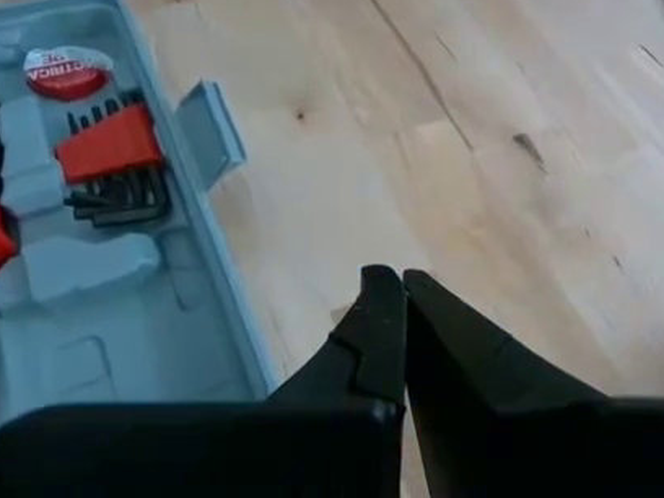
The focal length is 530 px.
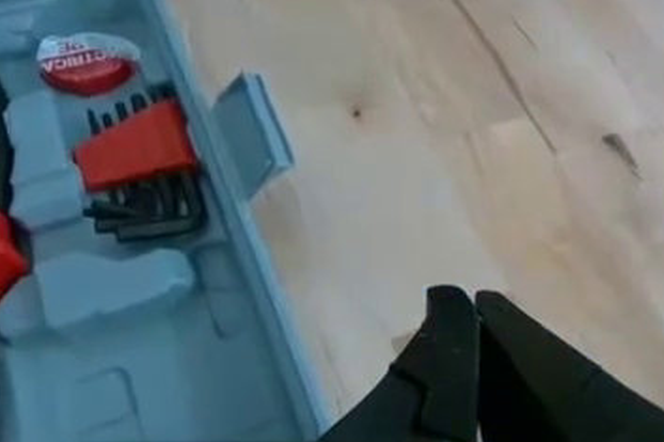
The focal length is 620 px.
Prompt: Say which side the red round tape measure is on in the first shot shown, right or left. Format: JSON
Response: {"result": "left"}

